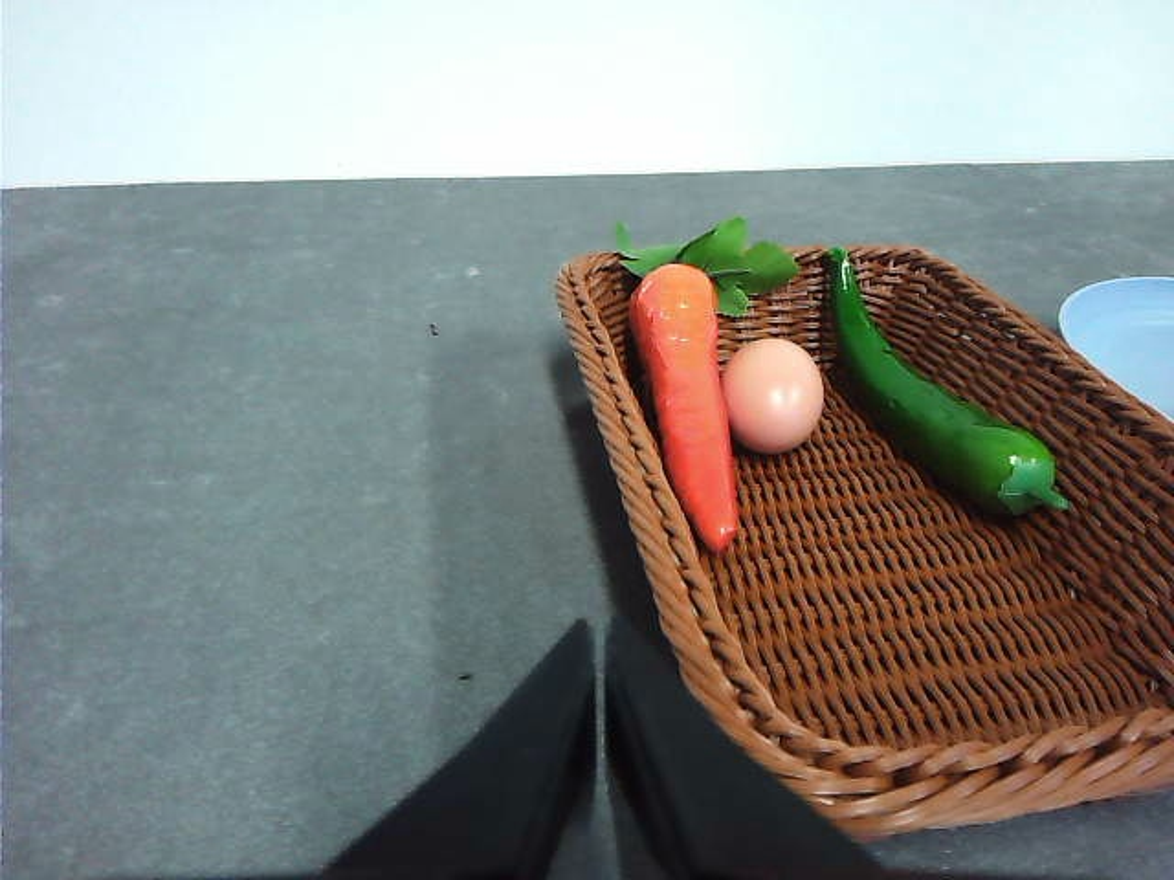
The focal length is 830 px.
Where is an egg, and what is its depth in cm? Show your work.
Pixel: (771, 393)
Endpoints: (765, 340), (785, 452)
Span in the image = sqrt((785 - 765)**2 + (452 - 340)**2) = 114 px
True span ~ 5.0 cm
Distance from the camera = focal length * true span / span in the image = 830 * 5.0 / 114 = 36.4 cm
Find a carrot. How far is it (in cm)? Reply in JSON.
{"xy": [688, 393], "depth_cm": 33.1}
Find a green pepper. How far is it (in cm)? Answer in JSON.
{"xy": [936, 413], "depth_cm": 33.9}
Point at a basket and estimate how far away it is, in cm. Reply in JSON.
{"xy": [881, 642], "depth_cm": 27.1}
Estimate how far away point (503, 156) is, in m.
0.71
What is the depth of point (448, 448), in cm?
37.7
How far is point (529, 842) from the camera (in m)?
0.07
